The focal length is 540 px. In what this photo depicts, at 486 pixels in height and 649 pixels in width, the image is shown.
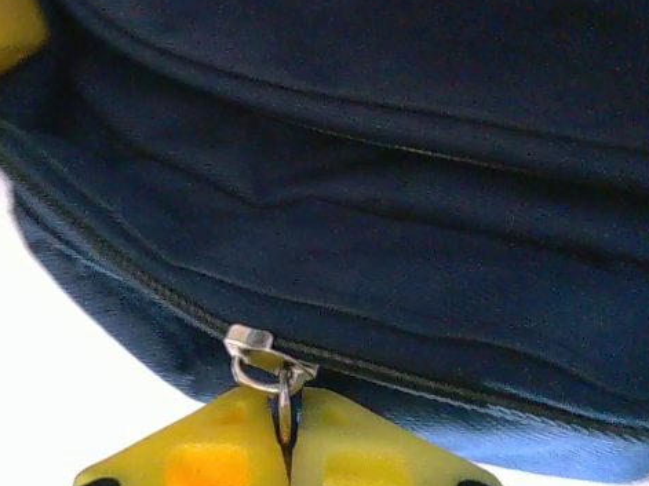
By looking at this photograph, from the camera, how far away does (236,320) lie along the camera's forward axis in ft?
0.309

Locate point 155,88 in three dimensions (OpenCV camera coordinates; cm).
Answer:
(-4.3, -3.9, 13.3)

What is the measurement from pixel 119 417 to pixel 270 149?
131 mm

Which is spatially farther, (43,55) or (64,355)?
(64,355)

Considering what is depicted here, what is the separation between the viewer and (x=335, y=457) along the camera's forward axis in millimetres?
72

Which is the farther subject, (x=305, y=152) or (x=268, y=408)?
(x=305, y=152)

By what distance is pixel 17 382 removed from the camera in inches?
8.35

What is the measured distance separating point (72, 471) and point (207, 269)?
15.9 cm

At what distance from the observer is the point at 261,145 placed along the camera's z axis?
12.8 centimetres

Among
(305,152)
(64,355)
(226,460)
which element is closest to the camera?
(226,460)

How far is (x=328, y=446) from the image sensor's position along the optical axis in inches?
2.87

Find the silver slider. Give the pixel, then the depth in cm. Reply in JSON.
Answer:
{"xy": [254, 344], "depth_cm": 8.9}

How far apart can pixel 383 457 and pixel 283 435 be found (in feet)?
0.046

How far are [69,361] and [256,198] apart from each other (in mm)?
127

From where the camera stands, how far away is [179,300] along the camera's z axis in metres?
0.098

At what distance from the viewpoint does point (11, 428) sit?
0.217 metres

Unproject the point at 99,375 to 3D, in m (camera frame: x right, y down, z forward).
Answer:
(-0.085, 0.050, 0.199)

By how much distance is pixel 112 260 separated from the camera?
0.344 feet
